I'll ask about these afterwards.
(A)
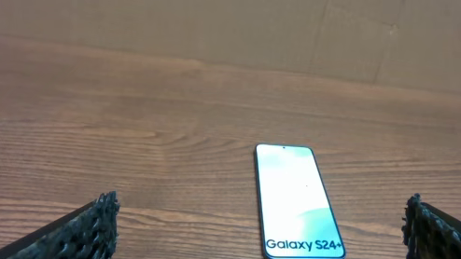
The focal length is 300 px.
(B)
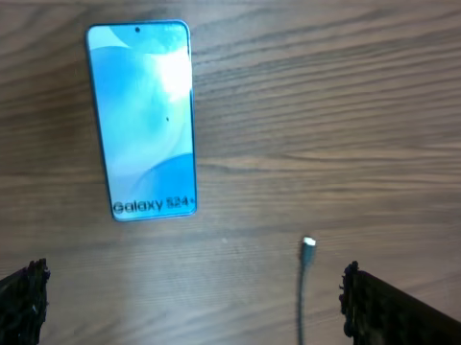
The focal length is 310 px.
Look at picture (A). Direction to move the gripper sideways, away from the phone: left.
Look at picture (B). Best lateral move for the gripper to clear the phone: right.
